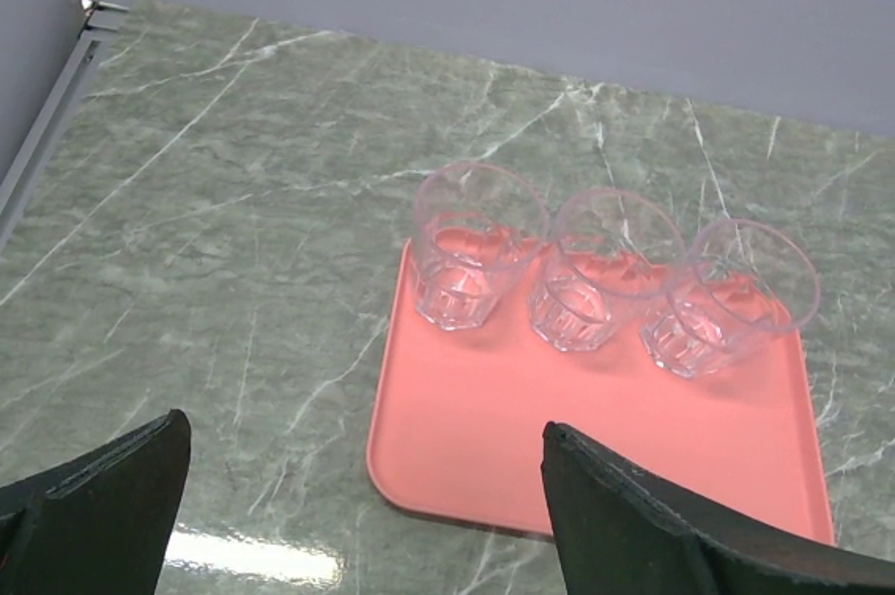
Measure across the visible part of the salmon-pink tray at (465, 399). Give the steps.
Physical size ≈ 30.7 cm
Opposite edges: (381, 374), (816, 446)
Size in the image = √((816 − 381)² + (446 − 374)²) = 441 px
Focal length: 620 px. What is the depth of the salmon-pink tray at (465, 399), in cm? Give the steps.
Distance = focal length × physical size / size in the image = 620 × 30.7 / 441 = 43.2 cm
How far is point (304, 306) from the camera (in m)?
0.44
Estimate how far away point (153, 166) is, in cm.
48.3
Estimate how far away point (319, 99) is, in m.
0.54
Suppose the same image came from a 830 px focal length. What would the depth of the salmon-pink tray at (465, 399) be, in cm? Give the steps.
Distance = focal length × physical size / size in the image = 830 × 30.7 / 441 = 57.8 cm
